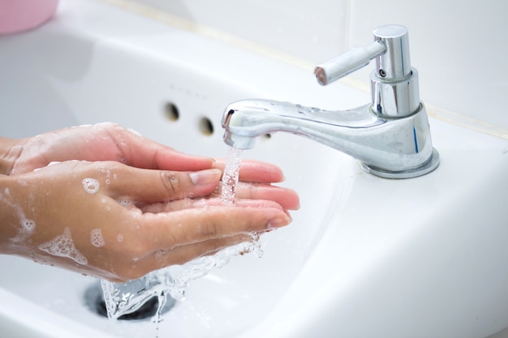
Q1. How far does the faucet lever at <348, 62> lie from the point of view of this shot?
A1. Roughly 61.5 centimeters.

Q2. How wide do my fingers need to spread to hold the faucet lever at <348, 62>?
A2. Roughly 1.1 centimeters.

